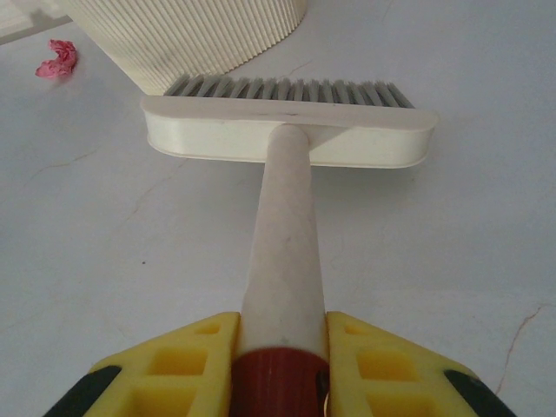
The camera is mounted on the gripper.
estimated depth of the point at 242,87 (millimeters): 203
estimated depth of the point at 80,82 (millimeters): 424
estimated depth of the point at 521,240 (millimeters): 181
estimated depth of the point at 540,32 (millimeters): 239
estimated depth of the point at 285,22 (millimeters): 315
